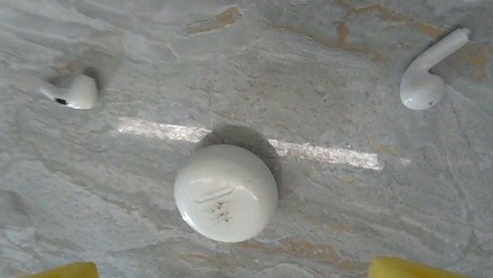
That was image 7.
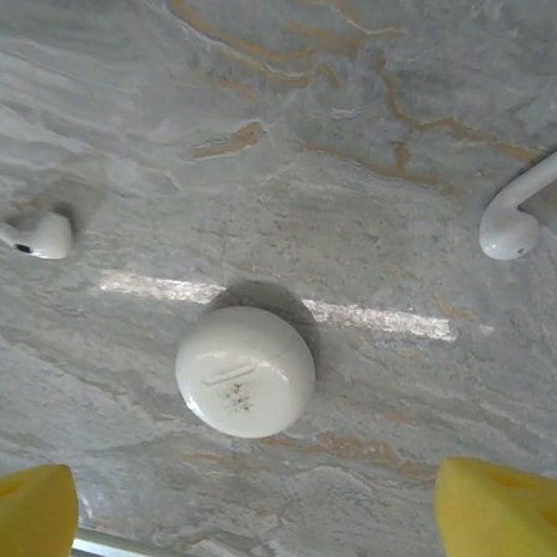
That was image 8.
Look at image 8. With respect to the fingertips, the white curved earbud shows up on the left side of the frame.
